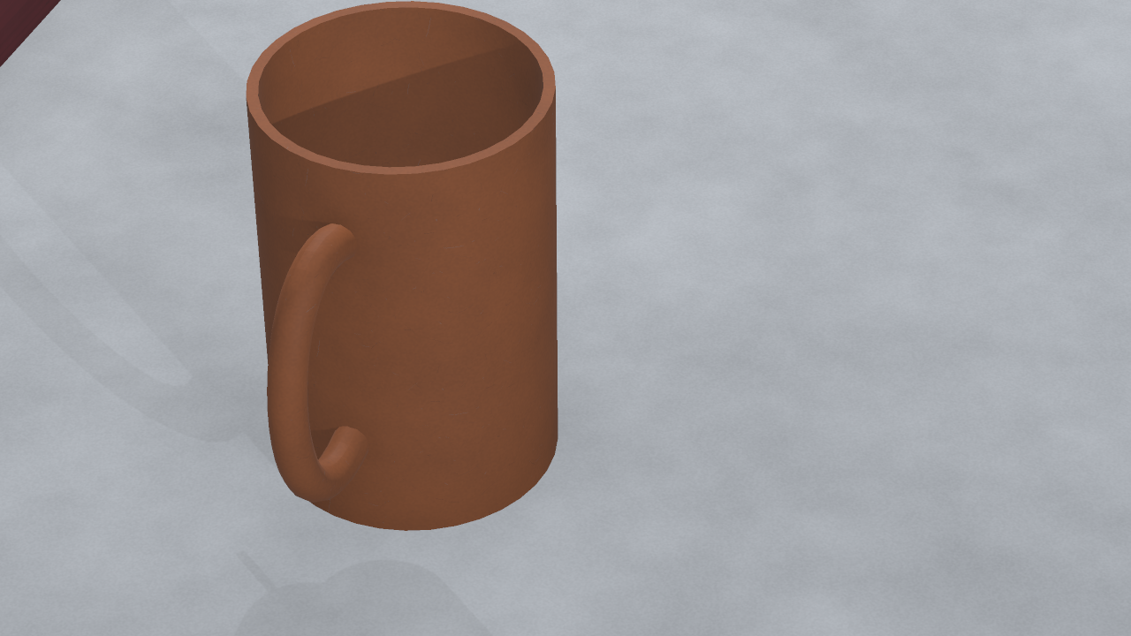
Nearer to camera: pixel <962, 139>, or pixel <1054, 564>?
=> pixel <1054, 564>
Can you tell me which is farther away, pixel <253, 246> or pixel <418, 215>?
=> pixel <253, 246>
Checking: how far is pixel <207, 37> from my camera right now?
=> approx. 0.986 m
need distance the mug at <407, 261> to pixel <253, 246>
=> approx. 0.161 m
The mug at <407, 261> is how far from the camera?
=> approx. 0.746 m
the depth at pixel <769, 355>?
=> approx. 0.858 m
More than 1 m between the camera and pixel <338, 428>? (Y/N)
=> N
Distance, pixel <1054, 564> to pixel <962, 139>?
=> approx. 0.191 m
